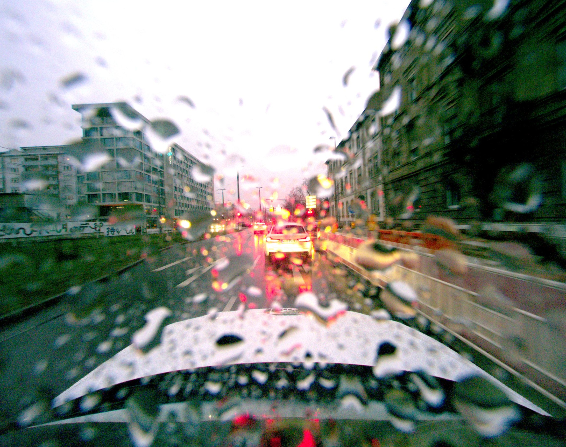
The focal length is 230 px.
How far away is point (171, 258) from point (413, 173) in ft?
52.5

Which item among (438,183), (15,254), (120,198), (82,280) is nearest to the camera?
(82,280)

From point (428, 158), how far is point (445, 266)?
573 inches

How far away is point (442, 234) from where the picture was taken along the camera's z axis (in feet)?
16.3

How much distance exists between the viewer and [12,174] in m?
69.3

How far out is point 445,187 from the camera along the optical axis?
44.1ft

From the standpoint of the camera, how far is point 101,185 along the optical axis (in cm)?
6465

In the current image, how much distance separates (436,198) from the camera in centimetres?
1422

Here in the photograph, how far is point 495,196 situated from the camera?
1117cm

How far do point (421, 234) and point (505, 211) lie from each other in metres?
9.56

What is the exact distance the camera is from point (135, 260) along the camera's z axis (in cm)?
899

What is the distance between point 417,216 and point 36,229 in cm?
4937

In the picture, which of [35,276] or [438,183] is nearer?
[35,276]

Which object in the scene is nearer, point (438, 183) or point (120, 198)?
point (438, 183)

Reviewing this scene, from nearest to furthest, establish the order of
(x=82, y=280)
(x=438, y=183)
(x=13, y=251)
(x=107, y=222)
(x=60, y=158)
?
(x=82, y=280) → (x=60, y=158) → (x=438, y=183) → (x=13, y=251) → (x=107, y=222)

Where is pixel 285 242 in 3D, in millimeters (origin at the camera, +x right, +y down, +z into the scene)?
(88, 643, 8104)

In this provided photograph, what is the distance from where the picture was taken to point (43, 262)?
10194 millimetres

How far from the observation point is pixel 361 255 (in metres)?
5.82

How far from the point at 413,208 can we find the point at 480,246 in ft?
46.5

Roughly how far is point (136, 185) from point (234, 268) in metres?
72.0

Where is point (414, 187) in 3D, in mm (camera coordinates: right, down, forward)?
(9456, -2562, 16925)

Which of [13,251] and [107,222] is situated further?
[107,222]

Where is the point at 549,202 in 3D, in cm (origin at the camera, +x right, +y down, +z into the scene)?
(928, -71, 828)
